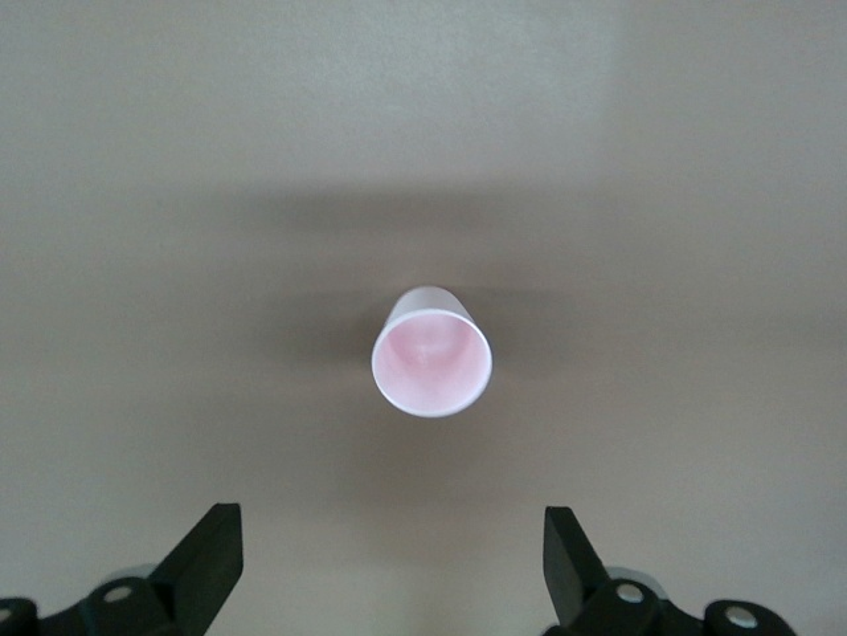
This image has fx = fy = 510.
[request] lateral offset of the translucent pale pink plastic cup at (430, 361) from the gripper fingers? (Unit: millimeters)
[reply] Around 12 millimeters to the right.
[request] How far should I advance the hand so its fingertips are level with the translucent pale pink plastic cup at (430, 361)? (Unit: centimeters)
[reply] Approximately 23.8 centimeters.
